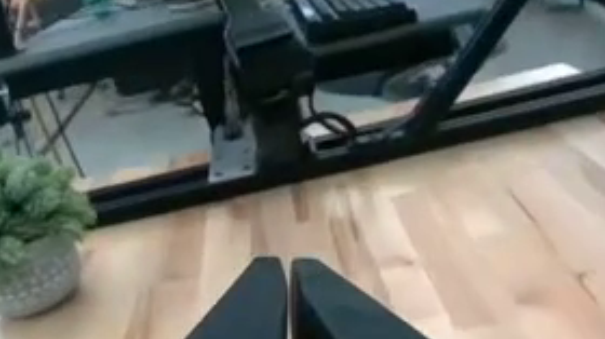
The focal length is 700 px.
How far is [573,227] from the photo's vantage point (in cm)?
53.1

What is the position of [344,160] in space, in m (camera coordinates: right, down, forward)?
(0.040, -0.009, 0.716)

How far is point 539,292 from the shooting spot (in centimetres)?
46.9

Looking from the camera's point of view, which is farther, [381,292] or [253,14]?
[253,14]

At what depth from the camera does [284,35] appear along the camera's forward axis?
26.59 inches

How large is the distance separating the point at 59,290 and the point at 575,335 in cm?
39.6

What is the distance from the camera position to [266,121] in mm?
714

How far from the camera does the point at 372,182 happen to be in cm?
67.3

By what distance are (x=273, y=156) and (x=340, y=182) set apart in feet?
0.26

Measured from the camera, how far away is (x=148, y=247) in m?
0.65

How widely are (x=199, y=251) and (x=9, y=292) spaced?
0.17m

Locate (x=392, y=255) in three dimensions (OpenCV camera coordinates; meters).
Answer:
(0.066, 0.066, 0.546)

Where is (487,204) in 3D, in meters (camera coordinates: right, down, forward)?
(0.148, 0.028, 0.592)

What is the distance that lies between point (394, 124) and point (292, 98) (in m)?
0.12

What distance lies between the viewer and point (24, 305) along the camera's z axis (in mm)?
567

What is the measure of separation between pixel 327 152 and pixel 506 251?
24.3cm

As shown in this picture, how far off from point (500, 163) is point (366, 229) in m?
0.15

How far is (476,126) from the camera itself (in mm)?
715

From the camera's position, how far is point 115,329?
526 millimetres
